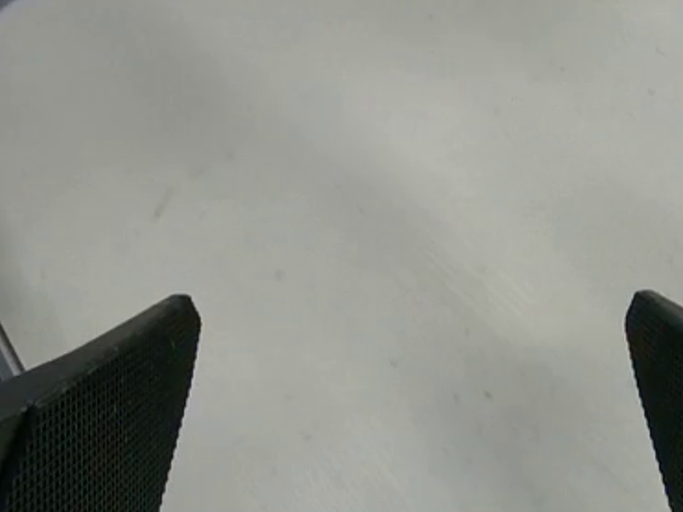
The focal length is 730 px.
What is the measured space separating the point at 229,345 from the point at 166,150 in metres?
0.144

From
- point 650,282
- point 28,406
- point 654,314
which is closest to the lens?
point 28,406

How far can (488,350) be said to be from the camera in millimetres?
356

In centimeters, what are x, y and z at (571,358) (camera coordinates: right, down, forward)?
(11.0, 4.9, 34.2)

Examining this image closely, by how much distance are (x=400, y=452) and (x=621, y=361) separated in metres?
0.114

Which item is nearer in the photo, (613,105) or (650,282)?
(650,282)

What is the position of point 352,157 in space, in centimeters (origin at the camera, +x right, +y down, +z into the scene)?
(0.7, -5.8, 42.6)

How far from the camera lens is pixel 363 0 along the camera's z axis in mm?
470

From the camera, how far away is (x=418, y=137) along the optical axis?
417 millimetres

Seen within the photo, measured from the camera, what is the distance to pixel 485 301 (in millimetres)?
367

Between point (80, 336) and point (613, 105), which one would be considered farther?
point (80, 336)

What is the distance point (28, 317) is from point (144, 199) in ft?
0.318

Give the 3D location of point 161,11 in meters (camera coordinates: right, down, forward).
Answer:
(-0.130, -0.176, 0.528)

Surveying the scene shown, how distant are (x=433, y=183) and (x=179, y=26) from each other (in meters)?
0.234

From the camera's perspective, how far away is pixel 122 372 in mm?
119

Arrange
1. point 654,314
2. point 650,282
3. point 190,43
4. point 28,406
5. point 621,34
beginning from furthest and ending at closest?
point 190,43 → point 621,34 → point 650,282 → point 654,314 → point 28,406

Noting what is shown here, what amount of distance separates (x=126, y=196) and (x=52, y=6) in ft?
0.664

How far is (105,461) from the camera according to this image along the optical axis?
0.114m

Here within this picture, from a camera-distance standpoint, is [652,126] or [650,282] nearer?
[650,282]

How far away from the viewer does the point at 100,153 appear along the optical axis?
490 millimetres

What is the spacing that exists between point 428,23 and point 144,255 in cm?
22.5

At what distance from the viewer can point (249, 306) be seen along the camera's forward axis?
1.344ft

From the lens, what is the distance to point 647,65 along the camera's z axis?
0.386 meters
